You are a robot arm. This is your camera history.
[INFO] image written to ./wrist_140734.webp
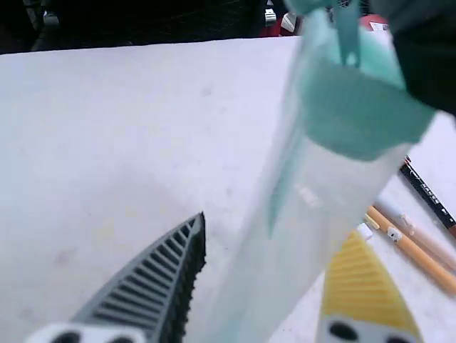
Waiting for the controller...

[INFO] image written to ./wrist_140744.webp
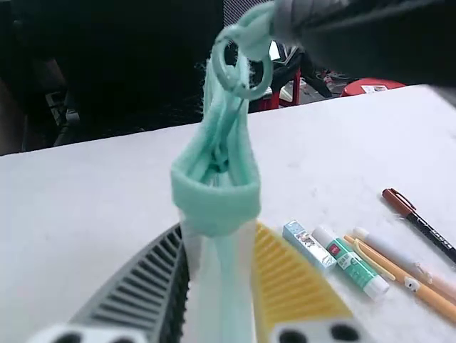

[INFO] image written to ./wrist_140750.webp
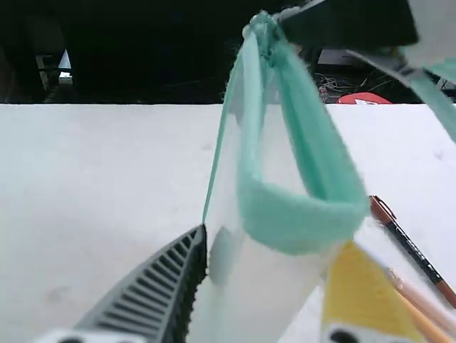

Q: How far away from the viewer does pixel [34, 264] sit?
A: About 25.3 centimetres.
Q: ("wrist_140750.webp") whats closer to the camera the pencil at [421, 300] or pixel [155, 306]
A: Pixel [155, 306].
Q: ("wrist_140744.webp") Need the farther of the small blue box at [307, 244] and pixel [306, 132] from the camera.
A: Pixel [306, 132].
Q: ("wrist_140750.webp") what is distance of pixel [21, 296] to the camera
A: About 23.4 centimetres.
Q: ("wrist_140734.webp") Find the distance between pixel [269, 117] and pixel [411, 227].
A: About 17.2 centimetres.
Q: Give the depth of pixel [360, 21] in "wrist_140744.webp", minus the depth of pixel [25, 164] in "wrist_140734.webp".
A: -19.9 centimetres.
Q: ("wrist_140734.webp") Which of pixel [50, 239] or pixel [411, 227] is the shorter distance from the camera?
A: Pixel [50, 239].
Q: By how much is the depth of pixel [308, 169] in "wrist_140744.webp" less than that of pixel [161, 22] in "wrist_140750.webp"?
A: 22.0 centimetres.
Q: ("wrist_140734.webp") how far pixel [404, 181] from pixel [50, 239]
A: About 32.7 centimetres.
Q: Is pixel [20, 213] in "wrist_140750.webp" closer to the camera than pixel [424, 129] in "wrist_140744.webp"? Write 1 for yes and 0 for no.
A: 1
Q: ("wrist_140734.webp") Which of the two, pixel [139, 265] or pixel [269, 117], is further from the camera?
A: Pixel [269, 117].
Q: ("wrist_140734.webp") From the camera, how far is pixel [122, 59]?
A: About 37.8 centimetres.
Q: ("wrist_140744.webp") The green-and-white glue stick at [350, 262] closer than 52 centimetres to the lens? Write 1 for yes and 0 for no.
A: 1
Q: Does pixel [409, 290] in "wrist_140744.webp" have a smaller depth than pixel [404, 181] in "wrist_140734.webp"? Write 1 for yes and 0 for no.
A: 1
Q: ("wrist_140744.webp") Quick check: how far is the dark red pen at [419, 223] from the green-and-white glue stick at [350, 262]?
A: About 10.4 centimetres.
